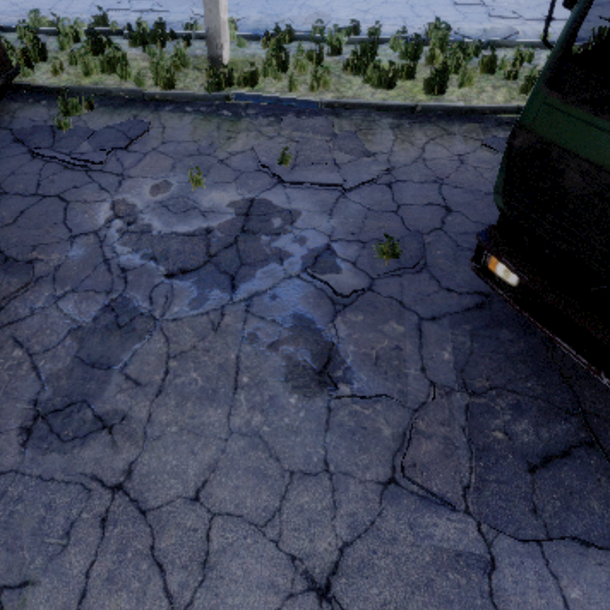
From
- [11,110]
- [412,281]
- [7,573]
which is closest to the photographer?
[7,573]

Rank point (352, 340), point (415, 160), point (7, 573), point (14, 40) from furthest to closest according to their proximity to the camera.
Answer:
point (14, 40), point (415, 160), point (352, 340), point (7, 573)

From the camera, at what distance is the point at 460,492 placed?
4.37 m

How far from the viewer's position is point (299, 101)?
28.1ft

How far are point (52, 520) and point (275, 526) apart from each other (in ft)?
5.21

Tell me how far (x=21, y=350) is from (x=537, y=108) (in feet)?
15.5

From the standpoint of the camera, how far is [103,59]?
9248mm

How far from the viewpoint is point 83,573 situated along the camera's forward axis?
3824 millimetres

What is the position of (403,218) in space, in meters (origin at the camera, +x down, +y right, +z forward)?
(-1.07, 1.15, 6.61)

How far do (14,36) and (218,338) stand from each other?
399 inches

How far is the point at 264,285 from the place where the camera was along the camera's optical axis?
5746 millimetres

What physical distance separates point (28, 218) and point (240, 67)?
208 inches

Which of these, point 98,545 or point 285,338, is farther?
point 285,338

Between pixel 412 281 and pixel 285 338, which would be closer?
pixel 285 338

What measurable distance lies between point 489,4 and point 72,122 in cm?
991

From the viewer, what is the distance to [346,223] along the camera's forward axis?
21.4 feet

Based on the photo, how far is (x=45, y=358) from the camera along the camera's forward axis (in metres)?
4.97

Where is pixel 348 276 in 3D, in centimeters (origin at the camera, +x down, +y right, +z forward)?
(-33, 43, 585)

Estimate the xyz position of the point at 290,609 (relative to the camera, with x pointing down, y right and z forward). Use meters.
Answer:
(1.86, -0.12, 3.79)

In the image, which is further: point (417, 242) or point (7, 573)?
point (417, 242)

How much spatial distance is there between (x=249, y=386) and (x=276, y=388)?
0.24 meters

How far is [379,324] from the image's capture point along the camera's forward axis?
540 cm

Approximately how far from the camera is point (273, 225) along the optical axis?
644 cm
